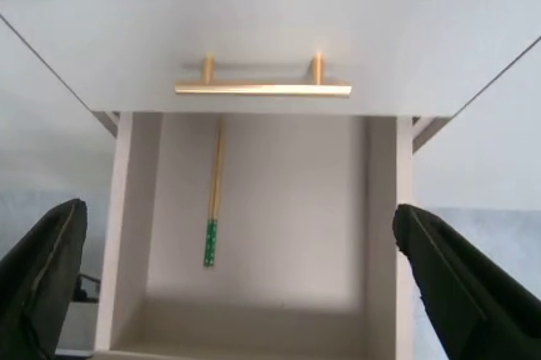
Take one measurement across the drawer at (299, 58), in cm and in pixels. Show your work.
Physical size: about 34.2 cm
Endpoints: (44, 58), (515, 58)
Apparent size = 515 - 44 = 471 px
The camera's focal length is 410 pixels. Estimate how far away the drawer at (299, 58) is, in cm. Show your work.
Depth = focal length * physical size / apparent size = 410 * 34.2 / 471 = 29.8 cm
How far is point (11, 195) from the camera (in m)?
1.038
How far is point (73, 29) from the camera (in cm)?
27.4
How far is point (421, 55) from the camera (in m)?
0.283
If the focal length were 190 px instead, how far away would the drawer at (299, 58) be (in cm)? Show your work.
Depth = focal length * physical size / apparent size = 190 * 34.2 / 471 = 13.8 cm
